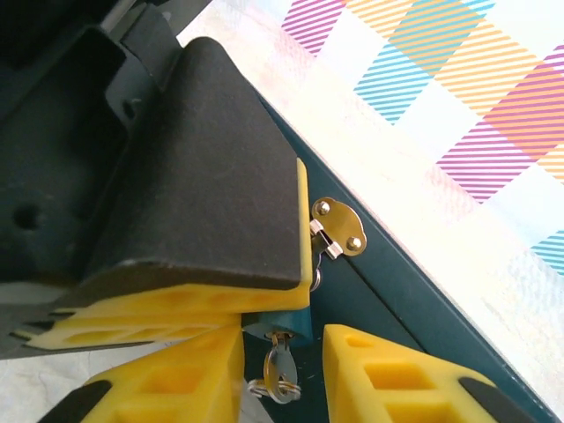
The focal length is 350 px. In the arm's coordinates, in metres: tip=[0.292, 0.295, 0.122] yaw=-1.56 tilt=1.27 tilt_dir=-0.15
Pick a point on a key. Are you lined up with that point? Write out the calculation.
Key: pixel (280, 363)
Going straight down, the gripper lands at: (279, 347)
Gap right in the picture ≈ 0.001 m
Gap up in the picture ≈ -0.004 m
Picture right, in the arm's axes = (cos(yaw), sin(yaw)) = (cos(-1.56), sin(-1.56)) = (0.011, -1.000)
Picture up, in the arm's axes = (-sin(yaw), cos(yaw)) = (1.000, 0.011)
Move = gap right × picture right + gap up × picture up = 0.001 × (0.011, -1.000) + (-0.004) × (1.000, 0.011) = (-0.004, -0.001) m
Target = tip + move = (0.292, 0.295) + (-0.004, -0.001) = (0.288, 0.294) m
Distance to move = √((-0.004)² + (-0.001)²) = 0.004 m
Lined up (within 0.02 m)? 0.004 < 0.02, so yes
